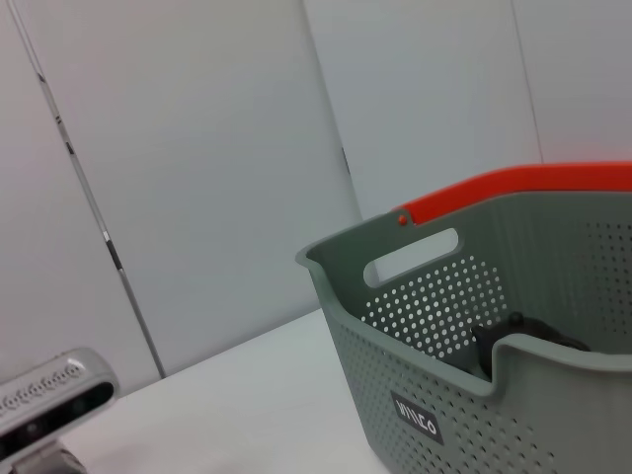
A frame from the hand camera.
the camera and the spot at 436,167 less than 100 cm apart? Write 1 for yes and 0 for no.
1
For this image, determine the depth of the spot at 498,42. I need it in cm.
approximately 60 cm
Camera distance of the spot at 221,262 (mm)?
approximately 907 mm
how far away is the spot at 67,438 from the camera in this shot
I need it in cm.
approximately 78 cm
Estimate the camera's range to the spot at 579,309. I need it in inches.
approximately 23 in
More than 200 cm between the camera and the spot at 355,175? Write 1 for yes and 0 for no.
0
